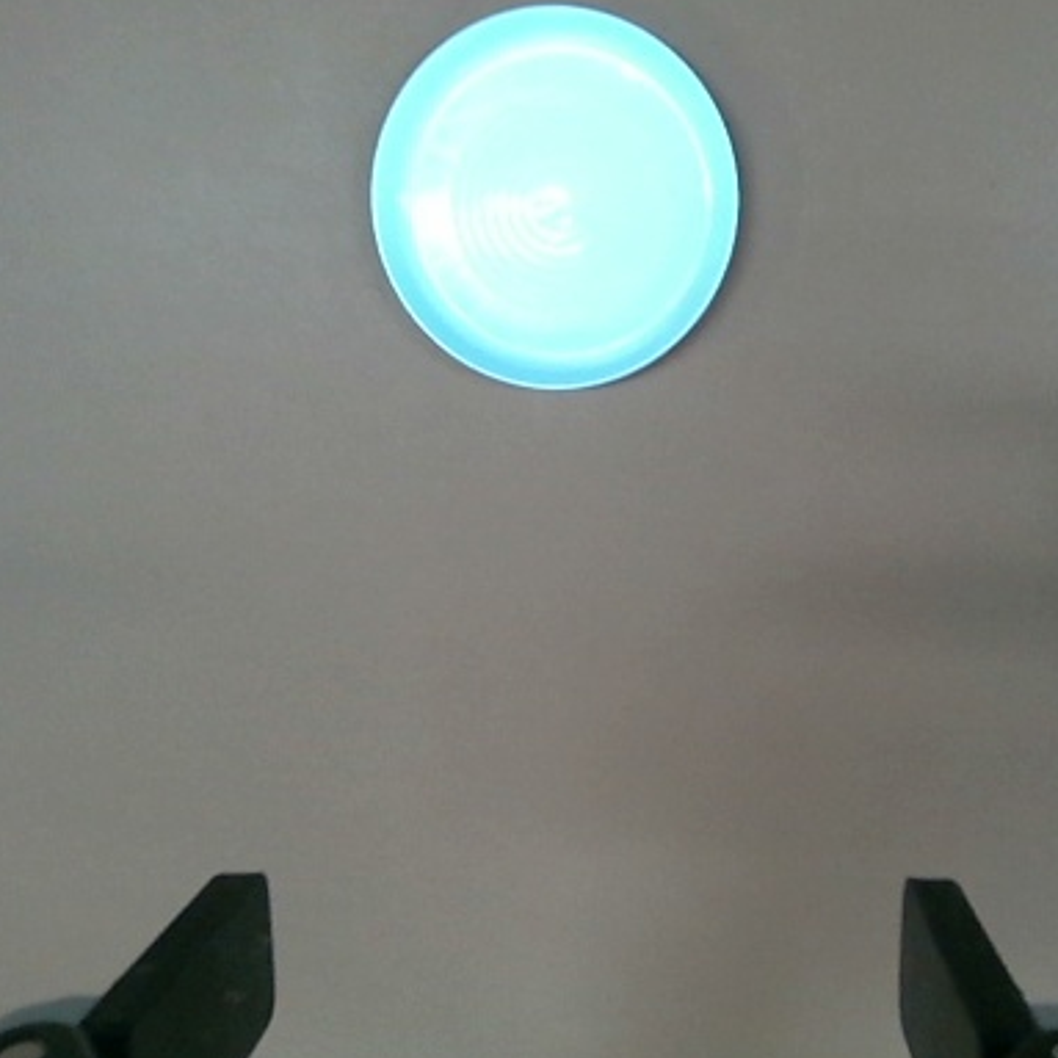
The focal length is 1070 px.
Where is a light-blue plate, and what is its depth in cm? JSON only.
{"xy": [553, 161], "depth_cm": 54.1}
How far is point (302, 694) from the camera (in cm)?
61.9
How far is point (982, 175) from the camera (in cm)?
53.9
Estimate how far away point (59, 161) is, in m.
0.56
